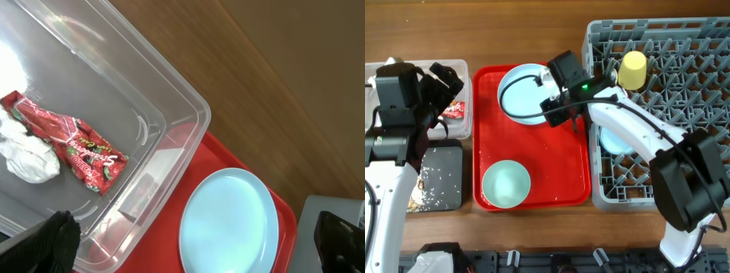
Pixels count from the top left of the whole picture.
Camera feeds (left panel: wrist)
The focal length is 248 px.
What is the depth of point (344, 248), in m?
0.076
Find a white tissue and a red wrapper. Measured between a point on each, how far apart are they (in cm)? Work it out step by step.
White tissue: pixel (29, 154), depth ≈ 22.5 cm
Red wrapper: pixel (67, 144), depth ≈ 26.1 cm
Gap in the image plane ≈ 1.9 cm
Depth gap = 26.1 − 22.5 = 3.6 cm
Total distance = √(gap in the image plane² + depth gap²) = √(1.9² + 3.6²) = 4.1 cm
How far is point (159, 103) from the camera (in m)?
0.317
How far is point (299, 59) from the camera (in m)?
0.468
